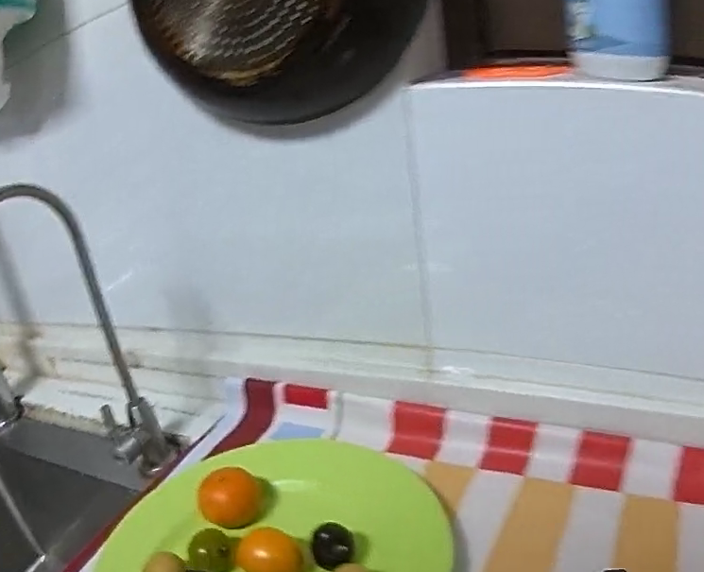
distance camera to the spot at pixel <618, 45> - 0.291 meters
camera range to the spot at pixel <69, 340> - 0.606 meters
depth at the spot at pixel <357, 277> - 0.420 meters
